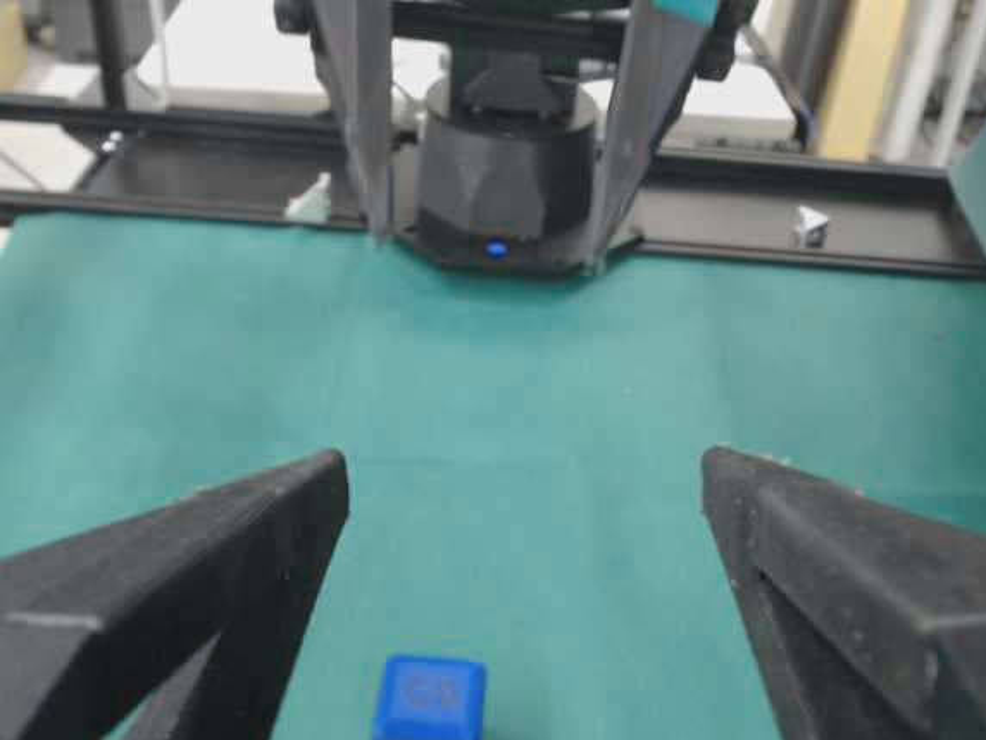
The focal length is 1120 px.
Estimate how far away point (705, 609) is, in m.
0.518
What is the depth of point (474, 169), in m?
0.721
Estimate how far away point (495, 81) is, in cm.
71.2
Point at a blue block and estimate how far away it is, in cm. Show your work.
Pixel: (426, 732)
Endpoints: (375, 723), (480, 732)
Size in the image = sqrt((480 - 375)**2 + (732 - 723)**2) = 105 px
Real size ~ 3.9 cm
Distance = focal length * real size / size in the image = 1120 * 3.9 / 105 = 41.6 cm
